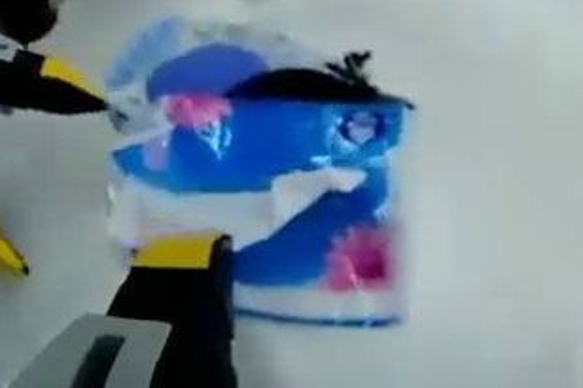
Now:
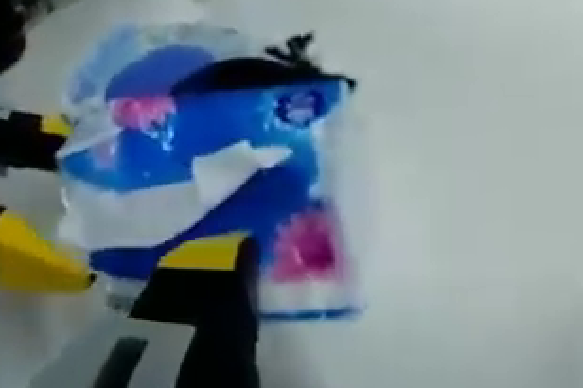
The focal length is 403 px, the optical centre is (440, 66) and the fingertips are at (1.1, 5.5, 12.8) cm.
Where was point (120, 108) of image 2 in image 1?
[173, 105]
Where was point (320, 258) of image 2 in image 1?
[372, 271]
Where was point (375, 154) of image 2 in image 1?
[425, 176]
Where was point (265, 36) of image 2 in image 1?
[319, 48]
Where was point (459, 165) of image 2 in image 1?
[505, 194]
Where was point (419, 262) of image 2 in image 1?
[462, 280]
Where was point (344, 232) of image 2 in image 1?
[396, 248]
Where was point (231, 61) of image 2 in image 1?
[289, 71]
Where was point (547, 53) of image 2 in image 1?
out of view
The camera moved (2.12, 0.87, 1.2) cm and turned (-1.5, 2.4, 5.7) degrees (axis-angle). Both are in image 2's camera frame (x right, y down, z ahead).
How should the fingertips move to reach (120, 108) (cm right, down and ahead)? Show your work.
Match in image 1: (173, 105)
Lens distortion: too large to triangulate
Depth: about 16.1 cm
Right of the camera: about -16.9 cm
Down from the camera: about 2.2 cm
From the fingertips = (right, down, depth) - fingertips = (-16.9, 2.2, 16.1) - (1.1, 5.5, 12.8) = (-18.0, -3.3, 3.3) cm
Would closing now pinch that exact spot? no
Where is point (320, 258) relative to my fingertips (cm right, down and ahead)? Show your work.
Match in image 1: (372, 271)
Lens distortion: too large to triangulate
Depth: about 14.4 cm
Right of the camera: about -4.8 cm
Down from the camera: about 7.7 cm
From the fingertips = (right, down, depth) - fingertips = (-4.8, 7.7, 14.4) - (1.1, 5.5, 12.8) = (-5.9, 2.2, 1.6) cm
Would closing now pinch that exact spot? no
